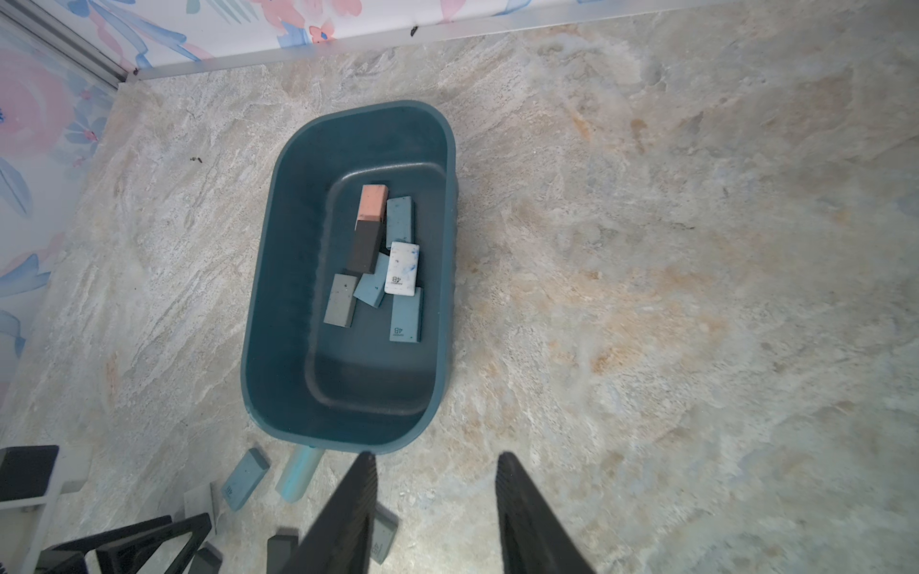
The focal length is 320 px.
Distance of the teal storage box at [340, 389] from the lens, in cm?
Roughly 28.9 centimeters from the viewpoint.
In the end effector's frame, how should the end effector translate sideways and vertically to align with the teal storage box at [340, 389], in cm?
Move the gripper 9.0 centimeters left and 11.8 centimeters down.
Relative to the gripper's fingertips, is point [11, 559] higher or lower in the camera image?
Point [11, 559] is lower in the camera image.
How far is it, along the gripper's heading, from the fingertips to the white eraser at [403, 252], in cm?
20.2 centimeters ahead.
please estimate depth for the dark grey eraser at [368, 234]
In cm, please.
29.1 centimeters from the camera.
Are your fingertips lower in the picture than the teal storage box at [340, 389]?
Yes.
